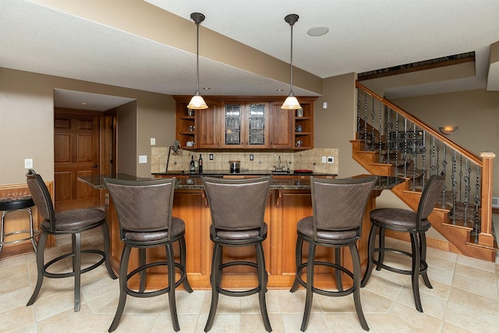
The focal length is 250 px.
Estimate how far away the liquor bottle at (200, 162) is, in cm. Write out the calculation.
Edges: (200, 154), (200, 173)
True size: about 37.5 cm
Size in pixels = 173 - 154 = 19 px
Distance = focal length * true size / size in pixels = 250 * 37.5 / 19 = 493.4 cm
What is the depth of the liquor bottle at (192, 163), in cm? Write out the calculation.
Edges: (192, 154), (192, 172)
True size: about 34.2 cm
Size in pixels = 172 - 154 = 18 px
Distance = focal length * true size / size in pixels = 250 * 34.2 / 18 = 475.0 cm
